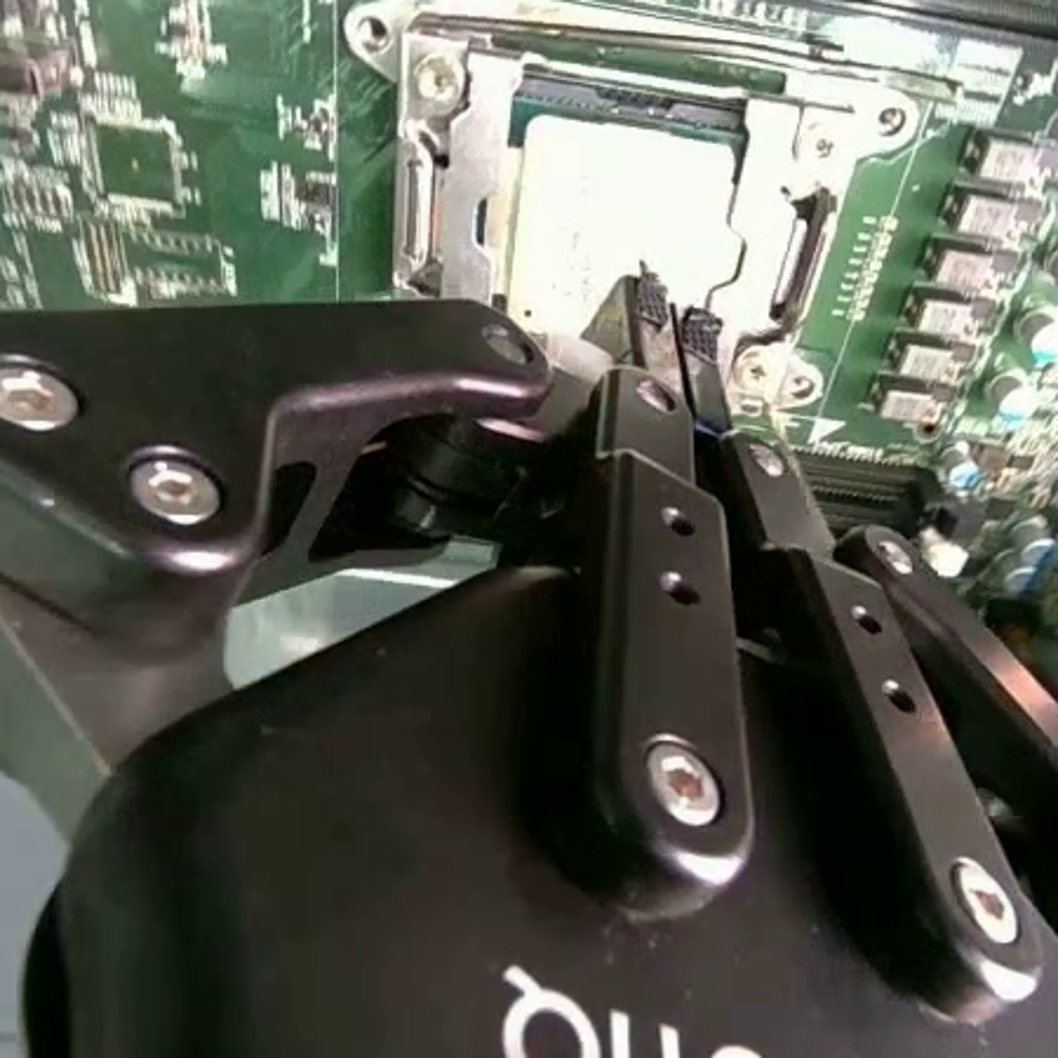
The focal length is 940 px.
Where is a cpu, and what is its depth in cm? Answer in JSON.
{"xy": [617, 186], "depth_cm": 17.0}
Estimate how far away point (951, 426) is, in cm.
21.0
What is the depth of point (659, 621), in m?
0.084
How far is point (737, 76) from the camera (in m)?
0.163
